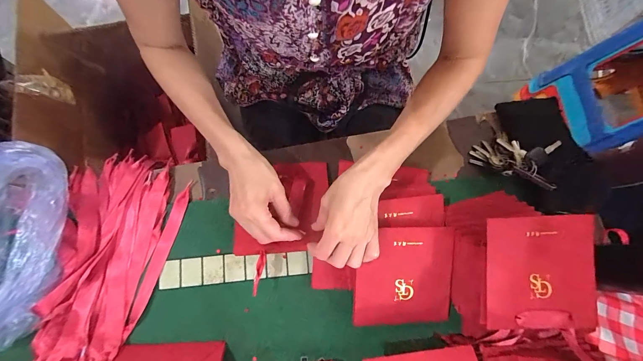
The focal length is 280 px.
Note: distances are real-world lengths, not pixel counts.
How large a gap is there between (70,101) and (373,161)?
69.4 cm

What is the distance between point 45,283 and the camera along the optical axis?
1.203ft

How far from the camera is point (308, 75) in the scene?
20.44 inches

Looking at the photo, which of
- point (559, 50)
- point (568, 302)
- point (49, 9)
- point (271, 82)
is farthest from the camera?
point (559, 50)

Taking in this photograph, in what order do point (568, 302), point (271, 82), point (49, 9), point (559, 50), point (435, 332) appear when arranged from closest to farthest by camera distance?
point (568, 302), point (435, 332), point (271, 82), point (49, 9), point (559, 50)

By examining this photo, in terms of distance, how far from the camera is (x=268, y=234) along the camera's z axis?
0.34 m

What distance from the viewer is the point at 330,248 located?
0.34m

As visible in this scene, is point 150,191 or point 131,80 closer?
point 150,191

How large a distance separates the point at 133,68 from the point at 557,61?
1.45 meters

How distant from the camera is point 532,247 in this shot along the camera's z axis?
348mm

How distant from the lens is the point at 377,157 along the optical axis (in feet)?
1.11

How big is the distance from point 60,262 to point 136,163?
16.5 centimetres

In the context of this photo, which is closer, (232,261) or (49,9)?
(232,261)

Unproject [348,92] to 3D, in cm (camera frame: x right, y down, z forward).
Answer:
(5.3, -17.0, 53.3)

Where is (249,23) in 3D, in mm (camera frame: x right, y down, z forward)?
(-84, -182, 321)

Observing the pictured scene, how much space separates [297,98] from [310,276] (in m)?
0.33

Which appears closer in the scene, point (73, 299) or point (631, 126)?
point (73, 299)

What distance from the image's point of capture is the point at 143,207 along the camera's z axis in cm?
41.4

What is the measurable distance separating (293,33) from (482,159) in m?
0.36

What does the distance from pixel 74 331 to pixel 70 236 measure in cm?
12.5

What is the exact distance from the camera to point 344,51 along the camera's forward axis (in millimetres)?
359

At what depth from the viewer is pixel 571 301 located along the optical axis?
34.3 centimetres

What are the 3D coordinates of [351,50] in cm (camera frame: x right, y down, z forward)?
(3.9, -16.9, 35.8)
